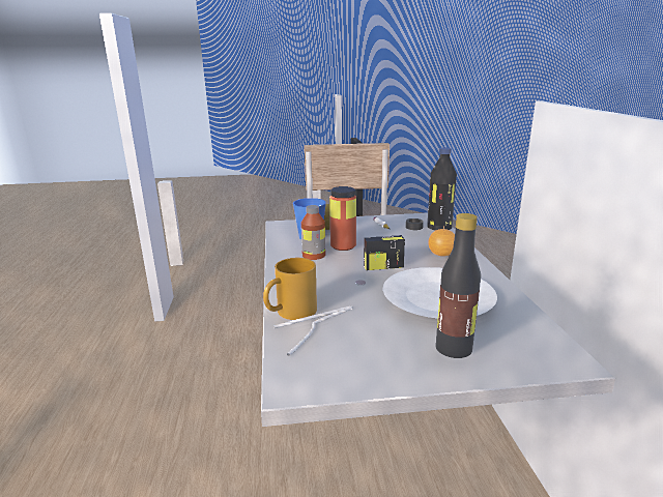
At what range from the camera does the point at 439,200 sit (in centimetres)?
128.1

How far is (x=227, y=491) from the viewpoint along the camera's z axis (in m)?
1.470

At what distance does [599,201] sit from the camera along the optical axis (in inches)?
44.72

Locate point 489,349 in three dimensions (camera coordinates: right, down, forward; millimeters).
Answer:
(262, 168, 783)

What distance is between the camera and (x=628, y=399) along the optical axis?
107.8 cm

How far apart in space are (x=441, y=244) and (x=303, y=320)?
0.419 metres

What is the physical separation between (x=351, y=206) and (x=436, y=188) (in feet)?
0.901

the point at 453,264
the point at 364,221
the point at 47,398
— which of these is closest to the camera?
the point at 453,264

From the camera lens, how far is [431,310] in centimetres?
89.9

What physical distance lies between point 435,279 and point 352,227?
0.848ft

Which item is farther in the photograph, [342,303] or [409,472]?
[409,472]

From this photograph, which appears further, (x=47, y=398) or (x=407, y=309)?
(x=47, y=398)

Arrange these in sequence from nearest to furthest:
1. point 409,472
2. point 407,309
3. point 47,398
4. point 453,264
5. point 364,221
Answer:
point 453,264 < point 407,309 < point 364,221 < point 409,472 < point 47,398

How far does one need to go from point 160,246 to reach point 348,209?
1587 mm

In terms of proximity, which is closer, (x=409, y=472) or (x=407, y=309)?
(x=407, y=309)

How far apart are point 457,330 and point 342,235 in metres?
0.486

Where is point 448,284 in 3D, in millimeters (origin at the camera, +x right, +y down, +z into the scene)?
(179, 55, 725)

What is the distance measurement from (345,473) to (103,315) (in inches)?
64.07

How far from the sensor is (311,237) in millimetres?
1117

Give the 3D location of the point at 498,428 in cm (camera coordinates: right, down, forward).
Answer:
(60.3, 64.8, 170.1)

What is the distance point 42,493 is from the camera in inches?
57.97

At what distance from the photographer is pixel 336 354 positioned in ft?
2.546

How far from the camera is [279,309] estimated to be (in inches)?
34.40
